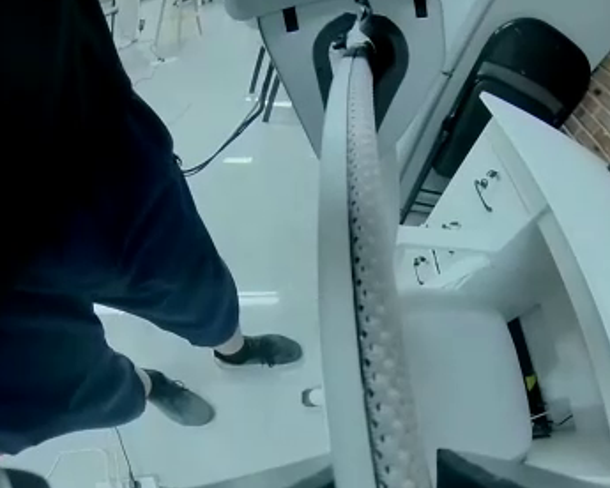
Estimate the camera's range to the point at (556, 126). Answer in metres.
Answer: 0.723 m
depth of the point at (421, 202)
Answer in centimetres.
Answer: 109.1 cm
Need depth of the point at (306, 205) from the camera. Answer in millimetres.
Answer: 1254 mm
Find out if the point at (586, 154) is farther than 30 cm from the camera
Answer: yes
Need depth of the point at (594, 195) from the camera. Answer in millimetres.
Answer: 384 mm
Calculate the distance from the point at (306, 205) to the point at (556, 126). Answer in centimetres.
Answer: 107.4 cm
